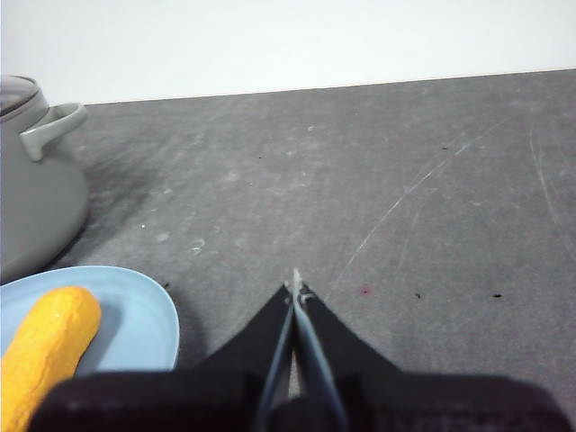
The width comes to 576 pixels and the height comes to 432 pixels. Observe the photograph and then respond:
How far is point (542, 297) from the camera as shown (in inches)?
10.97

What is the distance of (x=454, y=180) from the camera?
420 mm

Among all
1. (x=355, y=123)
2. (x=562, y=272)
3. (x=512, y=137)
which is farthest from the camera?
(x=355, y=123)

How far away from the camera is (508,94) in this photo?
2.006 ft

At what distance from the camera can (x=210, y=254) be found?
36.2 cm

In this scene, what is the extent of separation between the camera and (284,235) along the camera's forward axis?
0.374m

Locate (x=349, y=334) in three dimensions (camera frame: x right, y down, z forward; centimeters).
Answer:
(1.3, 2.8, 9.4)

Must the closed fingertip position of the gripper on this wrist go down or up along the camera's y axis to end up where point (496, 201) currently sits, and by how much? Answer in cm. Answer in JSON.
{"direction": "up", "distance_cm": 3.9}

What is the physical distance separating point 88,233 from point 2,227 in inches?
4.17

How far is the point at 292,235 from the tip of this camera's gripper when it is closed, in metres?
0.239

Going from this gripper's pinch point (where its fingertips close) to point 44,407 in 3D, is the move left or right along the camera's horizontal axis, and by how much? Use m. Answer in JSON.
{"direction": "left", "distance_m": 0.032}

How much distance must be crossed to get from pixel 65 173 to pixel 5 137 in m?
0.064

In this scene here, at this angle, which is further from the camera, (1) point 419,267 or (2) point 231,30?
(2) point 231,30

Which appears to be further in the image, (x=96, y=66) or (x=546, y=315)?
(x=96, y=66)

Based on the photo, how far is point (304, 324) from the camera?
3.97 inches

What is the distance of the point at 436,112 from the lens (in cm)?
58.1

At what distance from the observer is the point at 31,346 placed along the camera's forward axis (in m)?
0.237

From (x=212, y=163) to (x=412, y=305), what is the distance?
33.0cm

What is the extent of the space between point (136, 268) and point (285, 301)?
279mm

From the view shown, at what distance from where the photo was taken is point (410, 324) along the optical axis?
27.2 centimetres

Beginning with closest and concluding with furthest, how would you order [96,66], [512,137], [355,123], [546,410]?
[546,410] < [512,137] < [355,123] < [96,66]

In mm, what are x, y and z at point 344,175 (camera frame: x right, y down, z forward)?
(55, -45, 457)

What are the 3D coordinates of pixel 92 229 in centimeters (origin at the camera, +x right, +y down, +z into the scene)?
(-20.8, 1.5, 41.9)

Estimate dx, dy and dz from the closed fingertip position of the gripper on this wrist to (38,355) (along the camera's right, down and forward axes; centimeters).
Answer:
(-14.7, 5.5, 9.9)

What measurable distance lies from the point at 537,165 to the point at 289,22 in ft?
1.492

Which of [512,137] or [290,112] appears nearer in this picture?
[512,137]

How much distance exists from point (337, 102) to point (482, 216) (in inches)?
14.84
